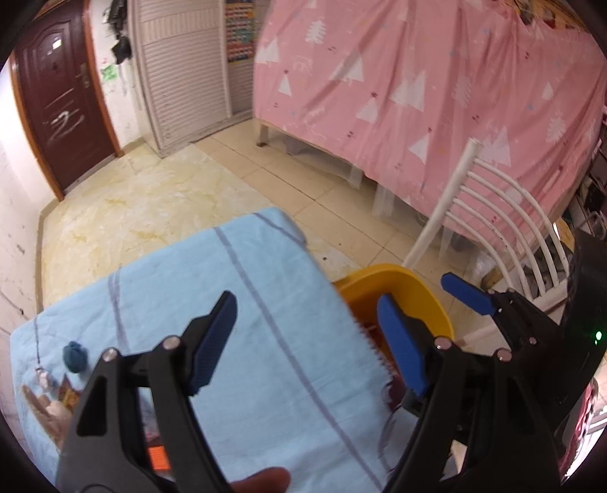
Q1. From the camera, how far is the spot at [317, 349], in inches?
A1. 8.0 in

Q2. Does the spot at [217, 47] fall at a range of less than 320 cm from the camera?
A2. yep

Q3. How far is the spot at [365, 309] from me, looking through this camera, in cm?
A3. 49.0 cm

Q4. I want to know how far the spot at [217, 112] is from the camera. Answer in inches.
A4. 72.4 in

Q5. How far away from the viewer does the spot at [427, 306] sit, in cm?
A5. 37.3 cm

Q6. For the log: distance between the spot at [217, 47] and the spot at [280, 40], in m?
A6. 0.729 m

